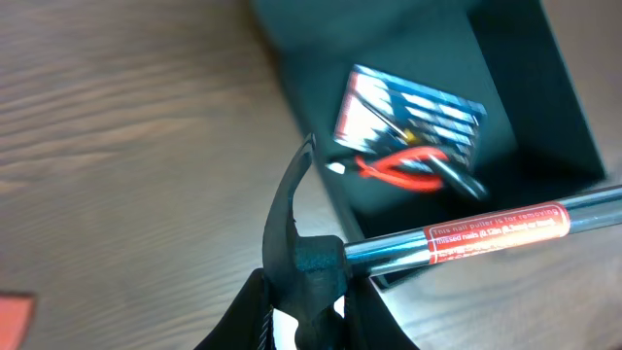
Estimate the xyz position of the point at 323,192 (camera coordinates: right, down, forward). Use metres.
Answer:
(0.009, 0.017, 0.297)

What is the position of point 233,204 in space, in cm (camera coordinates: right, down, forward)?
(-7.3, 2.7, 28.9)

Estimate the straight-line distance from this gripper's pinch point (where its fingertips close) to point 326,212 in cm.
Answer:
20.3

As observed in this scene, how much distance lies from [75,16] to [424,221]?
1.203ft

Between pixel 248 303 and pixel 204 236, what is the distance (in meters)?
0.23

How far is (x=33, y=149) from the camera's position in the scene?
27.2cm

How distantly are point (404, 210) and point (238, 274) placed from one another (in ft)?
0.55

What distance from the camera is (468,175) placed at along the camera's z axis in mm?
284

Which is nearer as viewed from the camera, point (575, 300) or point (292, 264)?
point (292, 264)

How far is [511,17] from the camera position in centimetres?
26.5

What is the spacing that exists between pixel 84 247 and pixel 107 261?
0.02 m

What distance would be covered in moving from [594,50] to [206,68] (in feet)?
1.28

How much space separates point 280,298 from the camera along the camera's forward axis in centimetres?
8.0

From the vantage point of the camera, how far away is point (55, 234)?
0.900 ft

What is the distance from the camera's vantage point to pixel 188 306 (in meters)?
0.29

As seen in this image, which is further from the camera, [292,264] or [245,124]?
[245,124]

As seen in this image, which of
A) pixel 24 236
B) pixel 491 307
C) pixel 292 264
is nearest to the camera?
pixel 292 264

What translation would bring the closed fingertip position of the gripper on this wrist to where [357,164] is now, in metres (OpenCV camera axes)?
(0.042, -0.044, 0.201)

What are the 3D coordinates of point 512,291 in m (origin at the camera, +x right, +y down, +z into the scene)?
(0.202, 0.117, 0.317)

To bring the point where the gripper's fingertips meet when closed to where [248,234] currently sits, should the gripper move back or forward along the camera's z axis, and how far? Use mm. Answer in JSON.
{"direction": "forward", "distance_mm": 196}

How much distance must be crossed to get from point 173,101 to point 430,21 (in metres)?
0.25

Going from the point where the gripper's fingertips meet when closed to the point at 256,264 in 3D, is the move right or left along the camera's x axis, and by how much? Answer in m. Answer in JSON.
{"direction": "left", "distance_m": 0.052}

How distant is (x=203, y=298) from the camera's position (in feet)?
0.94

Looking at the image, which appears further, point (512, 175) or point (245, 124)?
point (512, 175)

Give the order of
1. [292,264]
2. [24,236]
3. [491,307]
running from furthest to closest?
[491,307] → [24,236] → [292,264]

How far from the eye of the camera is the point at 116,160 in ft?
0.91

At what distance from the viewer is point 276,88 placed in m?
0.29
